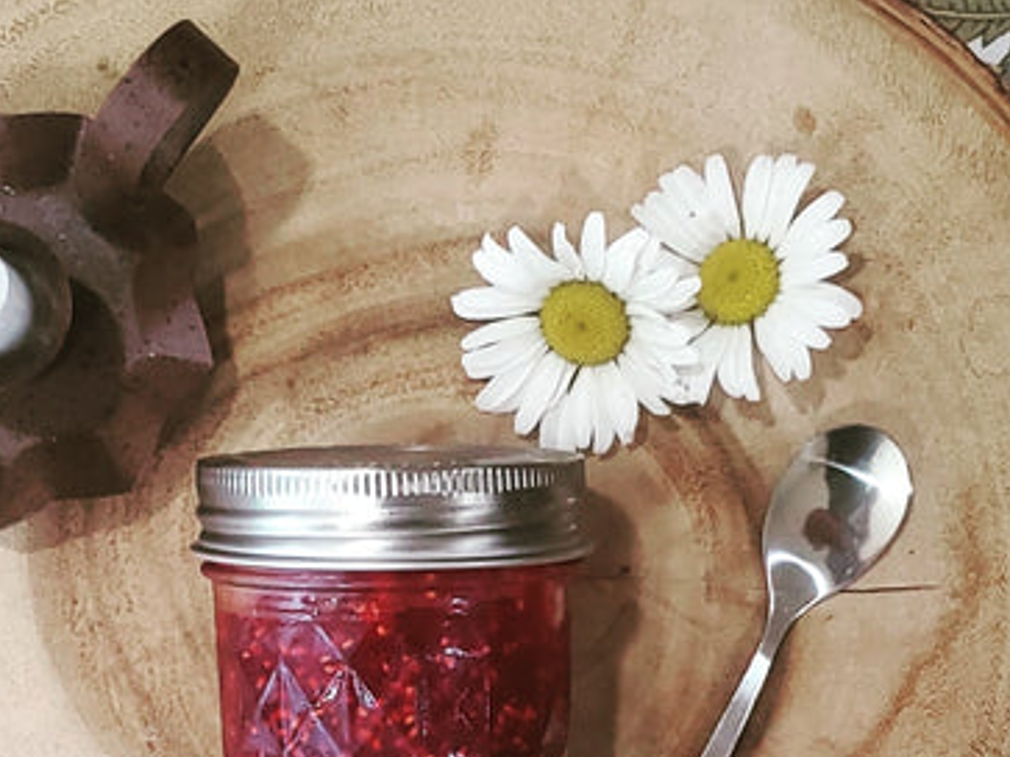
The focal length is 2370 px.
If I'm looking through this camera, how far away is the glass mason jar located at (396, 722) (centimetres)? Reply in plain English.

Seen from the camera, the glass mason jar located at (396, 722) lies at a depth of 42.1 cm.

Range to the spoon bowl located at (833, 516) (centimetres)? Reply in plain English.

The distance from the camera to the spoon bowl located at (833, 516) is 44.8 cm.

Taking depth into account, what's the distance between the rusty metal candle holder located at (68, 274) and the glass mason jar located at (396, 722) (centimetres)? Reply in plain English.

The straight-line distance between the rusty metal candle holder located at (68, 274) and the glass mason jar located at (396, 722) is 10.4 cm.

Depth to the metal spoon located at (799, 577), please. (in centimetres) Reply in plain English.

The metal spoon located at (799, 577) is at a depth of 45.0 cm.

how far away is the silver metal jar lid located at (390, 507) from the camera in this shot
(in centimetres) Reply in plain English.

The silver metal jar lid located at (390, 507) is at a depth of 41.2 cm.

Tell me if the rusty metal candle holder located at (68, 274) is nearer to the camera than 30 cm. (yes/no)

no

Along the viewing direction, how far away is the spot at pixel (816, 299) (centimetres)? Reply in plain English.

The distance between the camera and the spot at pixel (816, 299) comes out to 44.2 cm.

